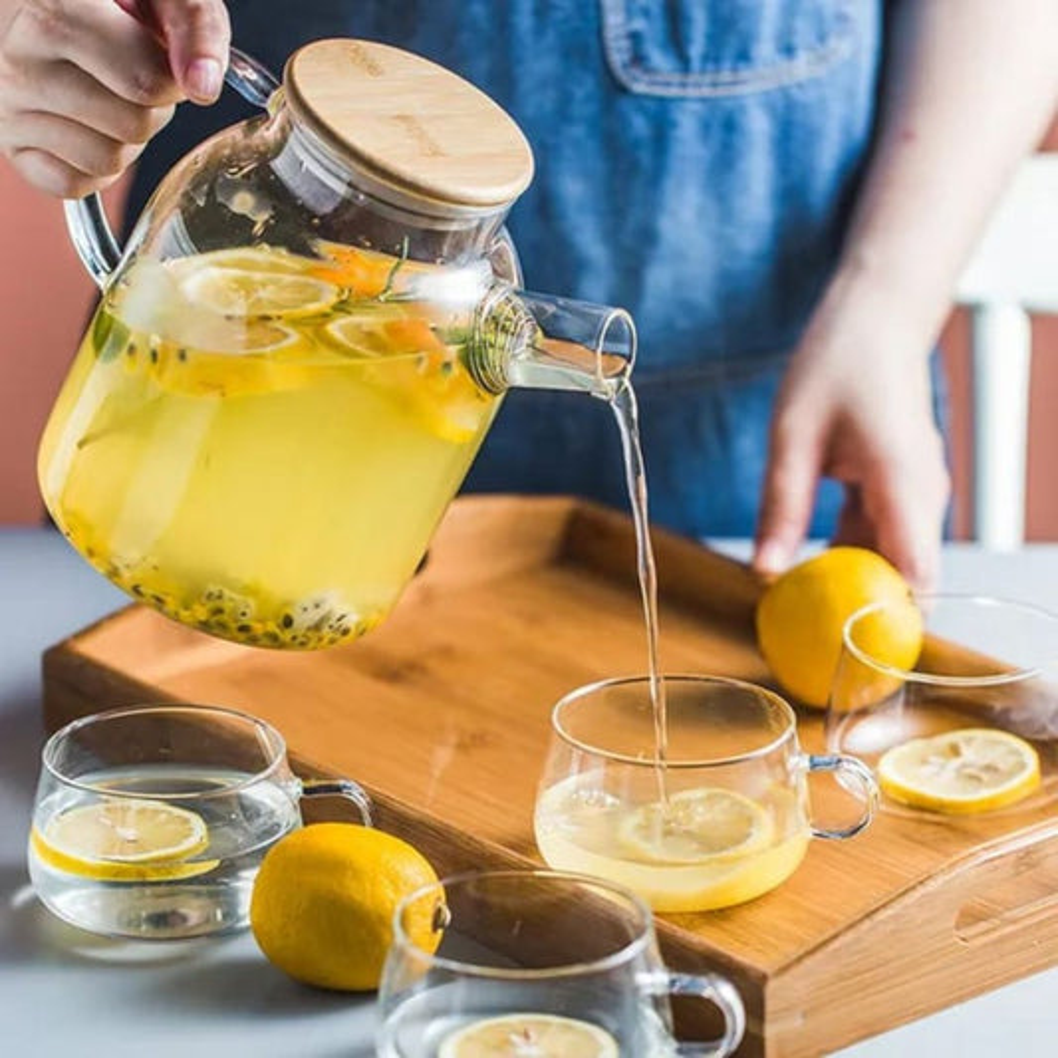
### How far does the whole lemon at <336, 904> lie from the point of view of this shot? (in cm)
115.2

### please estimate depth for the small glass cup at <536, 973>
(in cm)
103.1

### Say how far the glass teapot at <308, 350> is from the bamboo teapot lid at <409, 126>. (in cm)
8.0

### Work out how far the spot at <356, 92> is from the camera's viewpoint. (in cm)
115.6

